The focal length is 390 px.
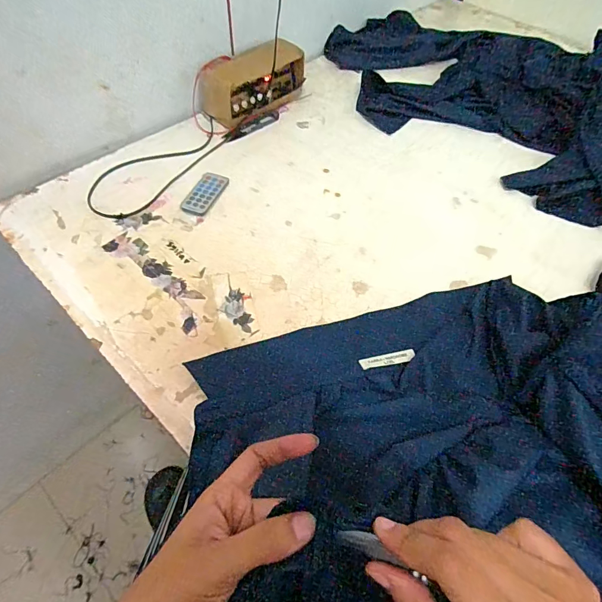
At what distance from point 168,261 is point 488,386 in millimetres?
406

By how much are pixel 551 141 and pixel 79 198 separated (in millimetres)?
742

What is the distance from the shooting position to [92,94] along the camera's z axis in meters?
0.559

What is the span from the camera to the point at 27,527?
0.940 meters

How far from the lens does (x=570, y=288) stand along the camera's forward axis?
505 mm

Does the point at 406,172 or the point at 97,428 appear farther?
the point at 97,428

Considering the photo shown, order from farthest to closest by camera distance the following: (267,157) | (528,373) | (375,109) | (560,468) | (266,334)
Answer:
(375,109) > (267,157) > (266,334) > (528,373) > (560,468)

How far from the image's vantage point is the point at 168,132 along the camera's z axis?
0.651 meters

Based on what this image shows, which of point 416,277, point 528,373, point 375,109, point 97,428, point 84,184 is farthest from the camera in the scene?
point 97,428

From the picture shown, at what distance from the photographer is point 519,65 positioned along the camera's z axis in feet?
2.461

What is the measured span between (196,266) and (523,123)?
610 millimetres

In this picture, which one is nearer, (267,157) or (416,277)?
(416,277)

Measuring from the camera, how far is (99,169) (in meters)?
0.596

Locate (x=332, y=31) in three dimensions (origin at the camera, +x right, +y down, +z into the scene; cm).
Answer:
(6.5, -56.3, 82.1)

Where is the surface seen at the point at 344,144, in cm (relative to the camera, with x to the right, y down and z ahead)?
(7.4, -26.5, 66.5)

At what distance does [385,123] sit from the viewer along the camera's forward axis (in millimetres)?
715

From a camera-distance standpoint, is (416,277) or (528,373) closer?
(528,373)

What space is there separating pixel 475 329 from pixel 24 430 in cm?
105.3

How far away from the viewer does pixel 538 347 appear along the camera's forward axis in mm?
408

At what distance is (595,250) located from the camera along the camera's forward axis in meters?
0.544

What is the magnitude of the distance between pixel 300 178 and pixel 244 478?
1.552 ft

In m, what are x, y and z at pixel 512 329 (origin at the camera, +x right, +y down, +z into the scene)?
(0.233, 0.031, 0.434)

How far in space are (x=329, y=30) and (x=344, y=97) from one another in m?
0.197
